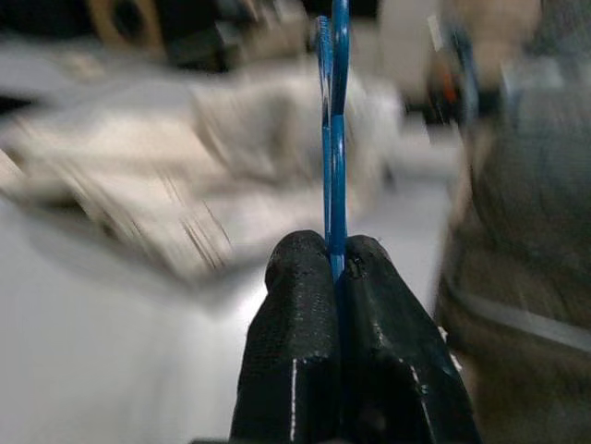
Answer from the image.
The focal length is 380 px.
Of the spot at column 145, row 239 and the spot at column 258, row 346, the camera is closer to the spot at column 258, row 346.
